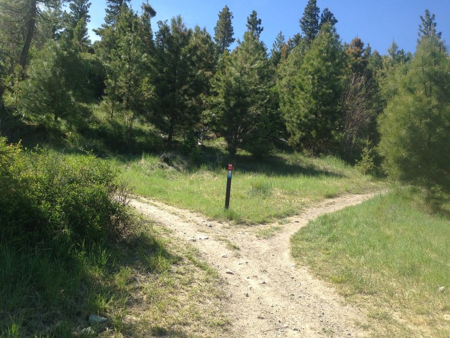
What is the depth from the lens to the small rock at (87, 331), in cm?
349.4
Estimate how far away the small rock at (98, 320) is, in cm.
370.8
